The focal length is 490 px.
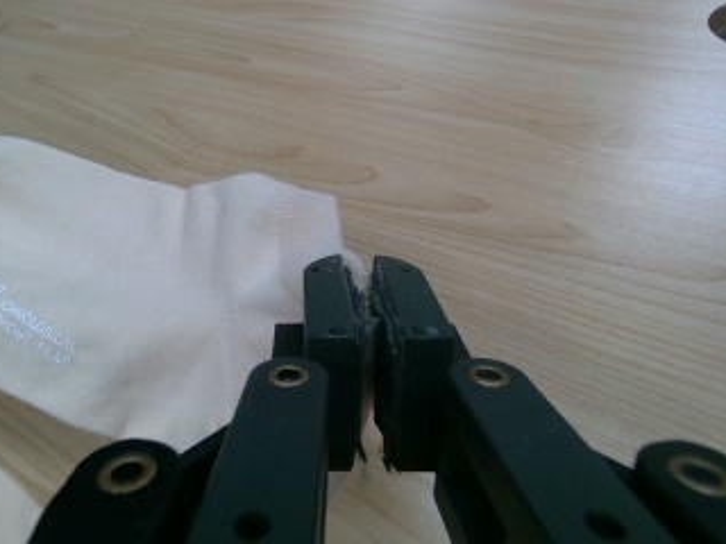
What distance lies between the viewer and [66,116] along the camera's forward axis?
0.274 meters

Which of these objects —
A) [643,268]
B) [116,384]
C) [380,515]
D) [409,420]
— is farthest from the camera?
[643,268]

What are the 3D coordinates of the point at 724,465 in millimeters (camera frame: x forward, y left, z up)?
(59, -40, -22)

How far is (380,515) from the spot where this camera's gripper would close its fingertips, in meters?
0.068

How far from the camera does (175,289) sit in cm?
12.0

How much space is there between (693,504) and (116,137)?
28.2 cm

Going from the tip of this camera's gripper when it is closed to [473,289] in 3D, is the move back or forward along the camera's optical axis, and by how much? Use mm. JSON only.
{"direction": "forward", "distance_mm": 69}

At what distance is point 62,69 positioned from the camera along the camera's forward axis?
1.010 feet

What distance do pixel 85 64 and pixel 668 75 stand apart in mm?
333

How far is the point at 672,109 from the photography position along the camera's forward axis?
227 mm

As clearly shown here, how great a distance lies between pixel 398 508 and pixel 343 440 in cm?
7.5

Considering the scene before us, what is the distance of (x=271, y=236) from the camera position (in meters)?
0.121

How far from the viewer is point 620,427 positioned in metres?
0.150

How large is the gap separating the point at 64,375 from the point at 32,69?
307 mm

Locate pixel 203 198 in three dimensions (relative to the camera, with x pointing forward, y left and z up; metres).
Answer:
(0.143, 0.048, 0.022)

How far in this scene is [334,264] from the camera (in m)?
0.109

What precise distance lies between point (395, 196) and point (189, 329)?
0.407 feet

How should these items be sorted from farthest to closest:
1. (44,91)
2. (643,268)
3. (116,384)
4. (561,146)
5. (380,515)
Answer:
(44,91) > (561,146) > (643,268) > (380,515) > (116,384)

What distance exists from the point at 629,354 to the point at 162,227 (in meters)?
0.151

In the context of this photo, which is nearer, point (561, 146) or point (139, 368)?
point (139, 368)

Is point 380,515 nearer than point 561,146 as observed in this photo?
Yes

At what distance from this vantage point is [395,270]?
10.6 centimetres

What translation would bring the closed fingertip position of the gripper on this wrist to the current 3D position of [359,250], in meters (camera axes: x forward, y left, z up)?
(0.084, 0.000, 0.015)

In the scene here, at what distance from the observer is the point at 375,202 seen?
0.691ft

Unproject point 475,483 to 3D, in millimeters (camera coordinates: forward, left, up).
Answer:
(68, -15, -29)

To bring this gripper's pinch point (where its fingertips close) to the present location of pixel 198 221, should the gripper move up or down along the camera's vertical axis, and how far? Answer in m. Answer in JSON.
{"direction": "up", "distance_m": 0.021}

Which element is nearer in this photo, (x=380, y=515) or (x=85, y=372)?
(x=85, y=372)
